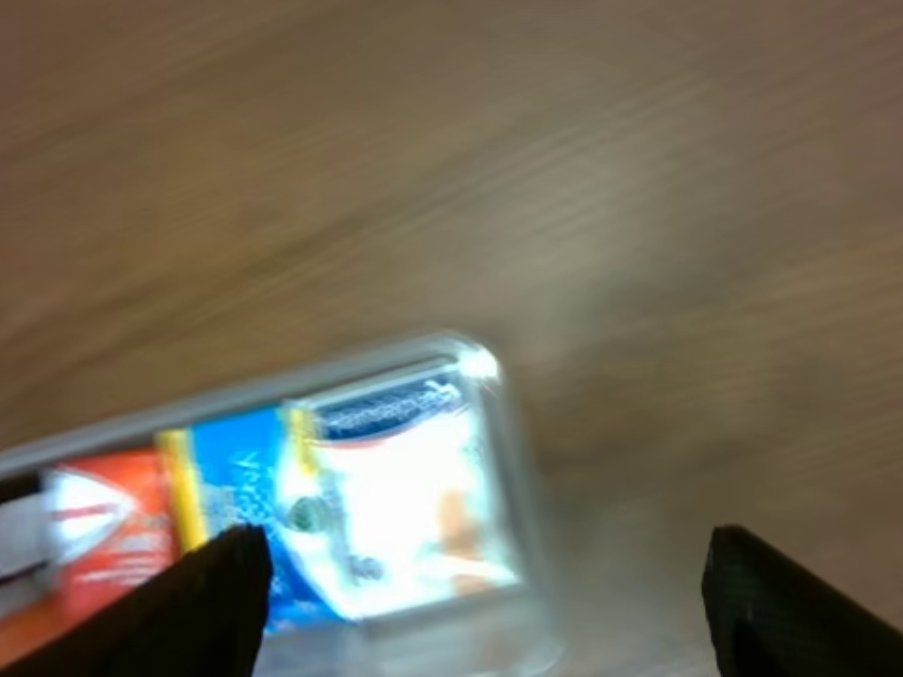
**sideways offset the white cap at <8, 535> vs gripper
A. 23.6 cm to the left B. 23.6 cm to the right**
A

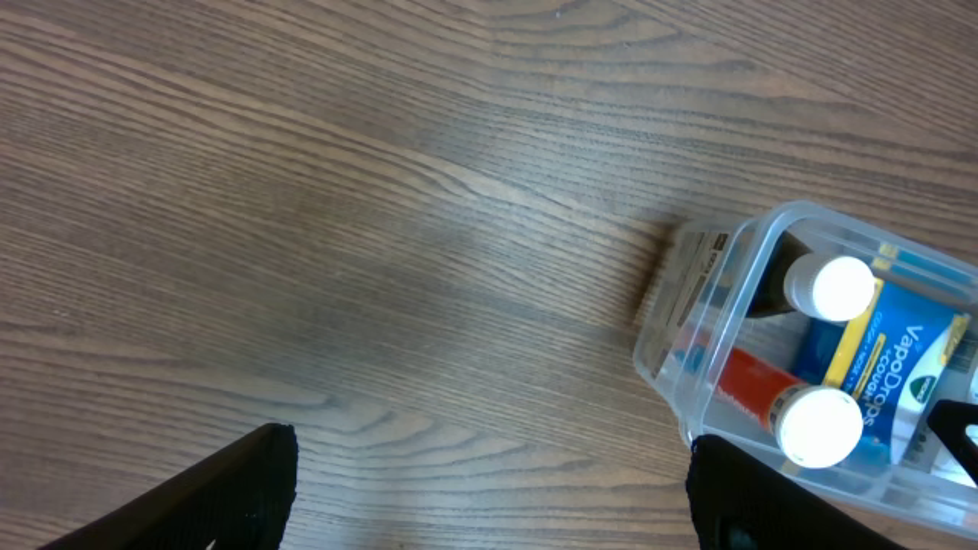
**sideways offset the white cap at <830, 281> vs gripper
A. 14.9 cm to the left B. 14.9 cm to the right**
B

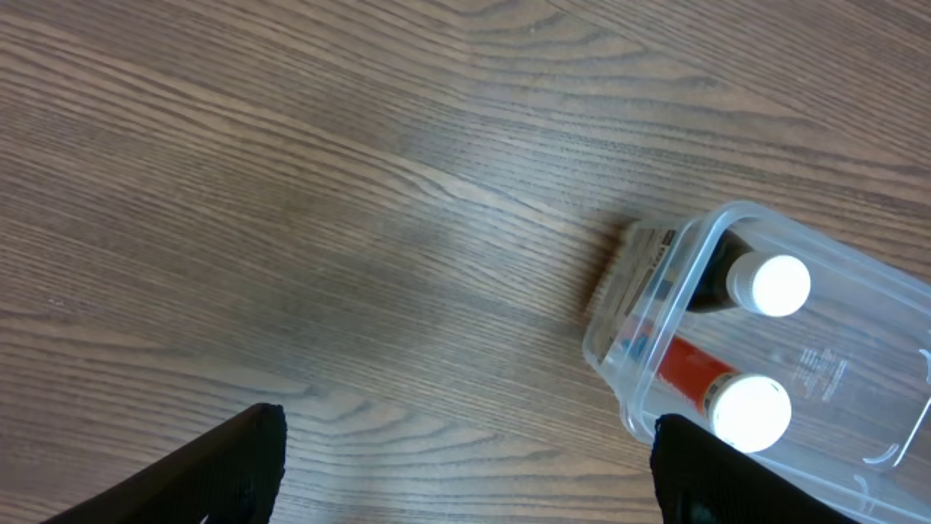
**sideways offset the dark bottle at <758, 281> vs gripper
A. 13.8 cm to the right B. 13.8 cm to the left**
A

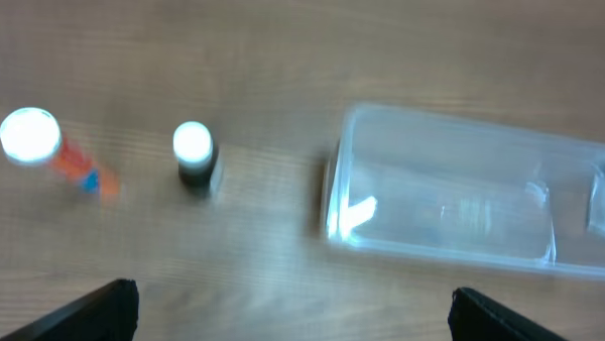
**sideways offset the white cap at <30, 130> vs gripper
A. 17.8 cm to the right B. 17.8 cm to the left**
B

